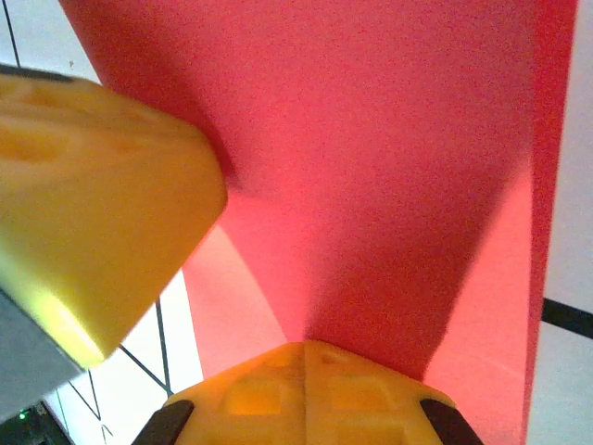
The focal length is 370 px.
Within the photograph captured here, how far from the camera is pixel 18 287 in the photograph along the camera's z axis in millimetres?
48

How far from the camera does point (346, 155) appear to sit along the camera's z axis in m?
0.066

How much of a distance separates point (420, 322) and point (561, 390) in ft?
0.077

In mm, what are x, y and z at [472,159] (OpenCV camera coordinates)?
(27, -10, 55)

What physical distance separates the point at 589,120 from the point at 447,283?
31mm

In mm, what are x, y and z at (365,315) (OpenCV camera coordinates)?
(15, 19, 77)

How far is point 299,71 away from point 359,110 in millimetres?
13

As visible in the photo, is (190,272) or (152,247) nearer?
(152,247)

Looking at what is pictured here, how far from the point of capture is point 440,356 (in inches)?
2.73

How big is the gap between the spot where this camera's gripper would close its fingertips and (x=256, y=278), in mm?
24

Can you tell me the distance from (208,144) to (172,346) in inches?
4.07

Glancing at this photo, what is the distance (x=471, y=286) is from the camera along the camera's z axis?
0.061 m

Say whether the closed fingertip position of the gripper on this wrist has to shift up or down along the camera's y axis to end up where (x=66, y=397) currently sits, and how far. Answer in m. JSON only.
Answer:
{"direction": "down", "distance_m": 0.113}

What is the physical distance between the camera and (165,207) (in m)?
0.061

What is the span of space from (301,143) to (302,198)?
0.44 inches

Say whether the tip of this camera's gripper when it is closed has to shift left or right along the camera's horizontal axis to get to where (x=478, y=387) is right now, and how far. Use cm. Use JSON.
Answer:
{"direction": "right", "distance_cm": 3.1}

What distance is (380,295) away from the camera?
73mm

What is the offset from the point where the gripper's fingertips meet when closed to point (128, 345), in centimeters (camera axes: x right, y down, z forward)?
(-8.4, 2.4, 8.5)

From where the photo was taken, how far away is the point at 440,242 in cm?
6.2

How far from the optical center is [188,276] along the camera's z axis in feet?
0.382

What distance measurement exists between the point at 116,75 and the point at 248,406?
0.085 m

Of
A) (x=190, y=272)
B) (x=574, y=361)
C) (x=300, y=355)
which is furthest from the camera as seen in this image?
(x=190, y=272)

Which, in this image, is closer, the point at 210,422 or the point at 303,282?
the point at 210,422

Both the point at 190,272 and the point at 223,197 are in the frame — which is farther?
the point at 190,272

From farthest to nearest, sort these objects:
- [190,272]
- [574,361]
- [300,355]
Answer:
[190,272]
[300,355]
[574,361]

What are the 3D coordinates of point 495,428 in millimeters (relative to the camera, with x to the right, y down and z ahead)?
(37, 37, 67)

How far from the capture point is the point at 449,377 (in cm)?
7.0
